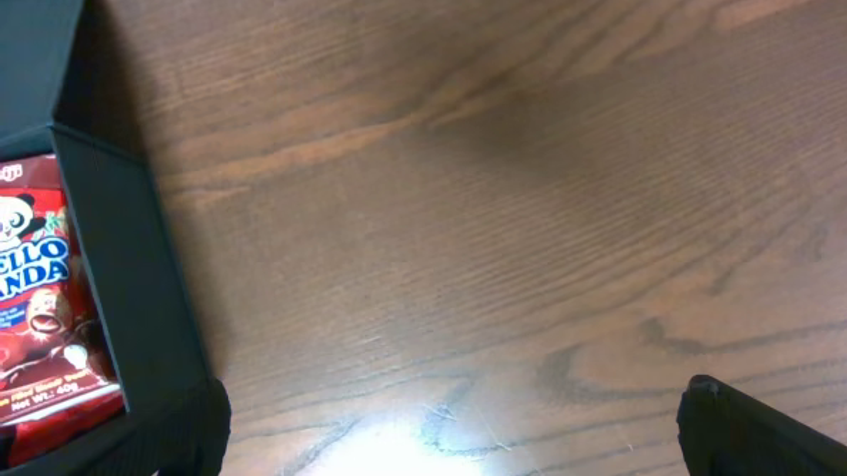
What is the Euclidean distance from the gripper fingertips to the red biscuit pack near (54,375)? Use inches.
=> 10.2
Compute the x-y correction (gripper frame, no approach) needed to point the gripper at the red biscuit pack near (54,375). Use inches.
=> 8.3 to the left / 3.7 down
